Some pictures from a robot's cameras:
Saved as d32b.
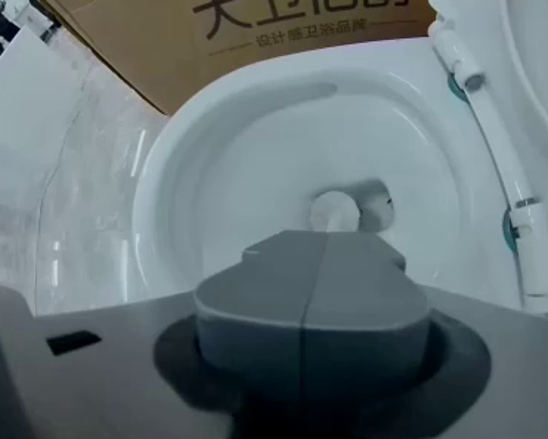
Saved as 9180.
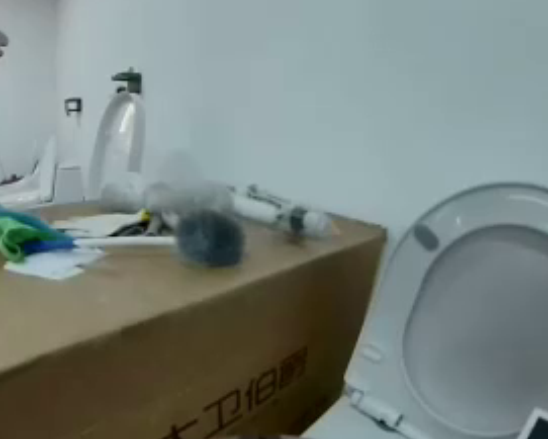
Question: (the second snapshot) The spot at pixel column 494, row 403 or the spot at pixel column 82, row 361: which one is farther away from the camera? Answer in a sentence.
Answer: It would be the spot at pixel column 494, row 403.

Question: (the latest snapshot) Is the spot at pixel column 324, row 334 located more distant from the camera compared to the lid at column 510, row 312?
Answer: Yes.

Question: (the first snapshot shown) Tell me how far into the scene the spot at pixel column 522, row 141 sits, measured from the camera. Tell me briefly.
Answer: 10.2 centimetres or so.

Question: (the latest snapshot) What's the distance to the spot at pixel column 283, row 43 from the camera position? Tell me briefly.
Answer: About 82.0 centimetres.

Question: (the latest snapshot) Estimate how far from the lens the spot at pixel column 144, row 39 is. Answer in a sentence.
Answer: Its depth is about 133.1 centimetres.

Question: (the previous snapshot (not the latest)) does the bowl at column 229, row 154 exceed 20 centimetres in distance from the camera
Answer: Yes.

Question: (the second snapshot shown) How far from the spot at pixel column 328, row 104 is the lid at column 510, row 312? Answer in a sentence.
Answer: It's about 60.2 centimetres.

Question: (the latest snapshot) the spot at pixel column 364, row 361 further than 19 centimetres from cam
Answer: Yes.

